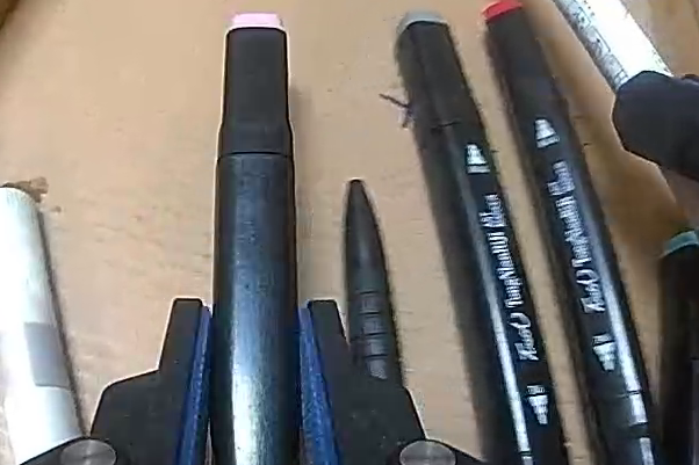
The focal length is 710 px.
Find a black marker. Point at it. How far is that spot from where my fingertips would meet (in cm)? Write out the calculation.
Where the fingertips would meet: at (246, 319), depth ≈ 13.1 cm
Black marker: at (512, 389), depth ≈ 12.7 cm
Ahead = object depth - fingertip depth = 12.7 - 13.1 = -0.4 cm
Right of the fingertips ≈ 5.2 cm
Down from the fingertips ≈ 1.5 cm
Straight-line distance = √(ahead² + right² + down²) = √((-0.4)² + 5.2² + 1.5²) = 5.4 cm
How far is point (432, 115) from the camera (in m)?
0.161
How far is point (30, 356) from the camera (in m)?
0.119
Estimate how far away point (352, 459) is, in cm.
8.2
